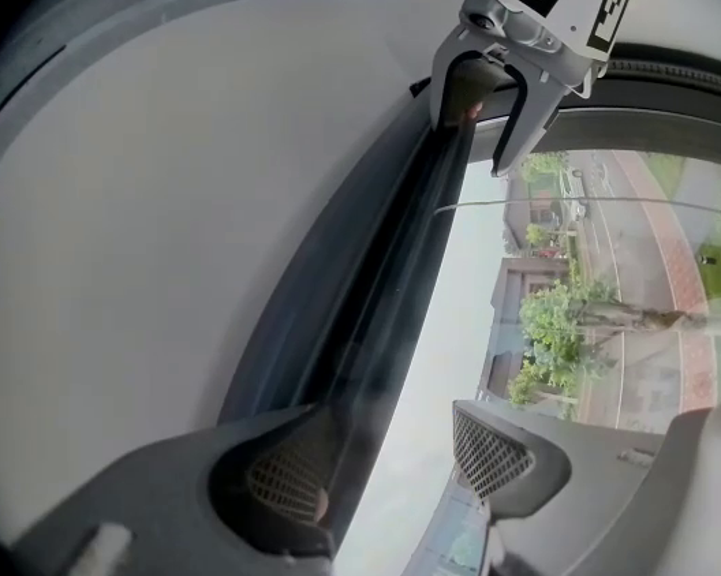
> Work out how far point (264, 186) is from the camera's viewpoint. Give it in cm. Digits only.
18.5
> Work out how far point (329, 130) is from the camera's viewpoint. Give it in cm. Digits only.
23.0
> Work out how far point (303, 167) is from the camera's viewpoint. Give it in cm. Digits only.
21.2
